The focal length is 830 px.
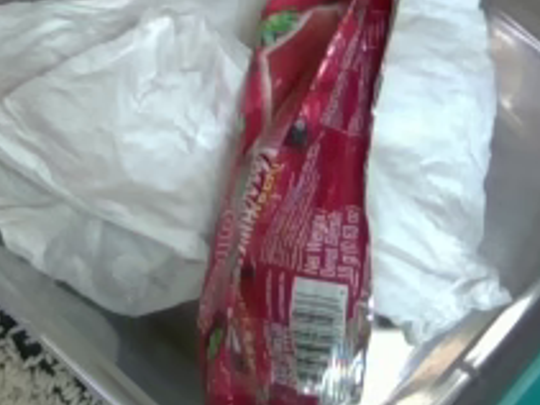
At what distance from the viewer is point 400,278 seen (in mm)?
262

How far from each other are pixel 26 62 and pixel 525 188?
0.562ft

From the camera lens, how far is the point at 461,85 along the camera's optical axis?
283 mm

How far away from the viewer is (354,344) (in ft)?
0.829

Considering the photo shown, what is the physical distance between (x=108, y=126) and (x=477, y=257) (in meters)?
0.121

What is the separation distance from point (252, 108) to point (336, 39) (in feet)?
0.101

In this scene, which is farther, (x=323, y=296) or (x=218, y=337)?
(x=323, y=296)

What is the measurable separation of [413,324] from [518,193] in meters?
0.067

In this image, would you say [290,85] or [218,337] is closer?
[218,337]

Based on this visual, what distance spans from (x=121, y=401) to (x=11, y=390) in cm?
10.9

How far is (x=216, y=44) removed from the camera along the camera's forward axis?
246mm

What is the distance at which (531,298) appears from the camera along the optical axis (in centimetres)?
29.9

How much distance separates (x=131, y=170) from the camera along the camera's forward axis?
23.5 centimetres

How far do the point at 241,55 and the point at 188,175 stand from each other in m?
0.040

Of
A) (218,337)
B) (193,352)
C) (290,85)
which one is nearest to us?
(218,337)

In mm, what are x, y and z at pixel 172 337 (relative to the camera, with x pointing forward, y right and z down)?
(266, -32, 43)

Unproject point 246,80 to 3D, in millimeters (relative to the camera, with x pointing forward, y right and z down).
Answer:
(248, -8, -36)

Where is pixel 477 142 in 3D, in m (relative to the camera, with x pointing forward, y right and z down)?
(0.283, 0.064, -0.019)

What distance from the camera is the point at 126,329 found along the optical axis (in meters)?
0.255

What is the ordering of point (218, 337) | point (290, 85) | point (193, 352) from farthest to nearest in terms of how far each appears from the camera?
point (193, 352)
point (290, 85)
point (218, 337)

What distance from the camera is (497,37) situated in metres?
0.305

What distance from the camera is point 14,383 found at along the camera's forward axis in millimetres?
283
